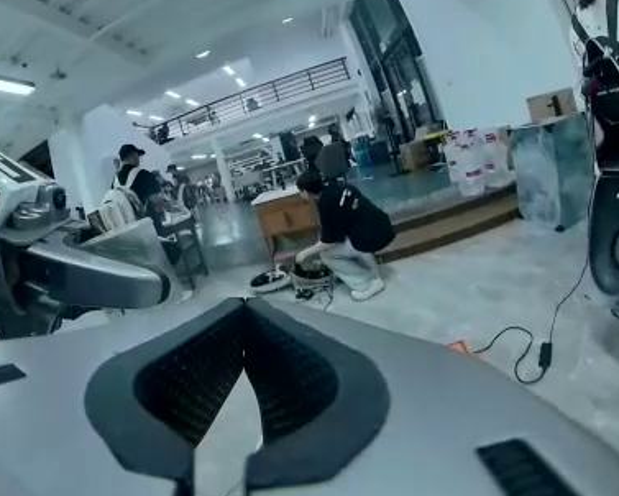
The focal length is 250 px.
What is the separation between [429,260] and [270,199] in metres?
1.500

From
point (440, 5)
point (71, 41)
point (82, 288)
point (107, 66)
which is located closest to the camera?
point (82, 288)

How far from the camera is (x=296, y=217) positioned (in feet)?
8.003

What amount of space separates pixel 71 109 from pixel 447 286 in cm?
478.1

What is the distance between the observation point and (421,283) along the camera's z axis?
183.8cm

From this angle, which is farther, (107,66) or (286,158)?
(286,158)

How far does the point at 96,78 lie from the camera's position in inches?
73.79

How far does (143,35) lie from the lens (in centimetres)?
159.0

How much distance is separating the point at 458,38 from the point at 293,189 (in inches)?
112.28

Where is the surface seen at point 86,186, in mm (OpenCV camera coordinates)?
(-3080, -689, 2506)

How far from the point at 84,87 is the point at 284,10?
2.895m

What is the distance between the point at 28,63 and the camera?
3.273 ft

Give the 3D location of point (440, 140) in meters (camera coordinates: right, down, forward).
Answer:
(2.093, -1.511, 3.534)

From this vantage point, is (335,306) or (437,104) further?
(437,104)

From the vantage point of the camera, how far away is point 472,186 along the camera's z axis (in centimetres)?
247.3

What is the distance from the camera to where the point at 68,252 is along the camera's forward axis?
11.0cm

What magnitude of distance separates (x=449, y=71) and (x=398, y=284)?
121.74 inches

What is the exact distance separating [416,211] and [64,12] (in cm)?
384.7

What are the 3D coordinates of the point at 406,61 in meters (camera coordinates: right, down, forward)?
(2.237, -3.624, 4.227)

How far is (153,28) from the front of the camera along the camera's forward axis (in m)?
1.564

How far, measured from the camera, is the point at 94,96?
6.846ft

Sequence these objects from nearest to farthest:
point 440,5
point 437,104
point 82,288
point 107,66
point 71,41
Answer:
point 82,288, point 71,41, point 107,66, point 440,5, point 437,104

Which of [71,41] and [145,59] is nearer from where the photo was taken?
[71,41]
